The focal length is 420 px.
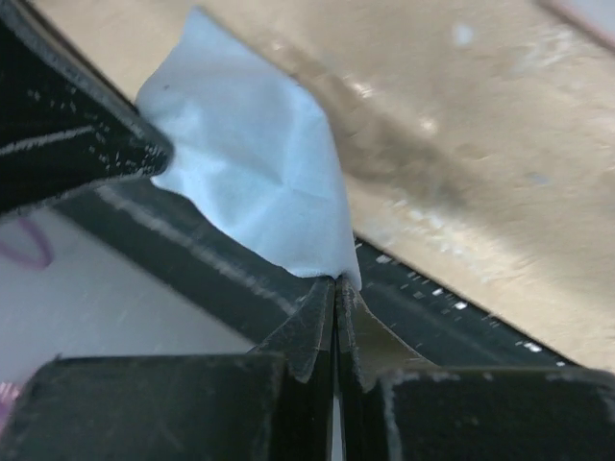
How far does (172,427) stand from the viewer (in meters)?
0.031

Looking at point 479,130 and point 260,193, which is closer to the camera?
point 260,193

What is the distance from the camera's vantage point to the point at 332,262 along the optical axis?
145 millimetres

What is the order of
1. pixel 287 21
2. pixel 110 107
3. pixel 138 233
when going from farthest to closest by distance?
pixel 138 233
pixel 287 21
pixel 110 107

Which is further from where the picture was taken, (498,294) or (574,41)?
(498,294)

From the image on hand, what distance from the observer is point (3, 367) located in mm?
473

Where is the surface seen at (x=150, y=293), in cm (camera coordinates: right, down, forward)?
(-11.4, 4.6, 31.2)

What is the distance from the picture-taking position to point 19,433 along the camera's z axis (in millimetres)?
31

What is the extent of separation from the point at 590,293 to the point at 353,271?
12.4cm

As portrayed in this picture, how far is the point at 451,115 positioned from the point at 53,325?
1.258 ft

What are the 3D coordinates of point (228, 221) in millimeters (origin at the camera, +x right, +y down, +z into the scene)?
(-28, -3, 153)

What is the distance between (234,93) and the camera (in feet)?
0.471

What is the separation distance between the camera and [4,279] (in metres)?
0.393

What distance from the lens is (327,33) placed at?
7.51 inches

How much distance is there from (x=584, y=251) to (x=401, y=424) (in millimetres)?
192

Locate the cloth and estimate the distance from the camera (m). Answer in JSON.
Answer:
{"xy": [252, 183], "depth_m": 0.148}

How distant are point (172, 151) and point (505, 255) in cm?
15.7

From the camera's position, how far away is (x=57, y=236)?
332mm
